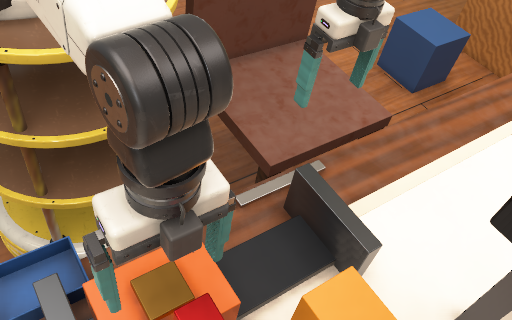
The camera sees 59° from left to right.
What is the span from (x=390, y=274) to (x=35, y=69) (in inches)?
37.27

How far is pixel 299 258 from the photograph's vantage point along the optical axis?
2.359 ft

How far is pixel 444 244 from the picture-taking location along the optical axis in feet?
2.626

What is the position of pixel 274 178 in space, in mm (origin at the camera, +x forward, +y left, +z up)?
(863, -35, -35)

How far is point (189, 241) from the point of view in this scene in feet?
1.248

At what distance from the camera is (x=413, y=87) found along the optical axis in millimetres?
2396

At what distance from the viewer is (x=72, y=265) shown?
68.5 centimetres

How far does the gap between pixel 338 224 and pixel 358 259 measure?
0.059 m

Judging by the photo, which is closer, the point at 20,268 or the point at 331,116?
the point at 20,268

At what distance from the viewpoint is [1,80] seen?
871 mm

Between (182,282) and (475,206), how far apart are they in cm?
60.4

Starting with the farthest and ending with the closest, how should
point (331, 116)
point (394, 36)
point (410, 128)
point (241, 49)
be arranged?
point (394, 36)
point (241, 49)
point (331, 116)
point (410, 128)

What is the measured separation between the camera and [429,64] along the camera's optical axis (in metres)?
2.290

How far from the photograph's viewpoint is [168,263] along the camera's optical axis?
58.0cm

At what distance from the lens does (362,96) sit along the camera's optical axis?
153.4 cm

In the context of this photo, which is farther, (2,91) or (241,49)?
(241,49)

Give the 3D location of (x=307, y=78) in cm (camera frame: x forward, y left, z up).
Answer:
(65.9, -7.5, 11.9)

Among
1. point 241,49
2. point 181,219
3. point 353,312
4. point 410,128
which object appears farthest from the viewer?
point 241,49

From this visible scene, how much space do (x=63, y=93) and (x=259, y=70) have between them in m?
0.684

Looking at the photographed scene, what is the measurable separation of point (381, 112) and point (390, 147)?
0.553 meters

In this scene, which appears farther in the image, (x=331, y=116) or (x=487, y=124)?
(x=331, y=116)

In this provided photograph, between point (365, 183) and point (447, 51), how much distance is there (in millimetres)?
1716

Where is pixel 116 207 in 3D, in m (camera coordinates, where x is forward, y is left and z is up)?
(0.368, 0.114, -0.039)
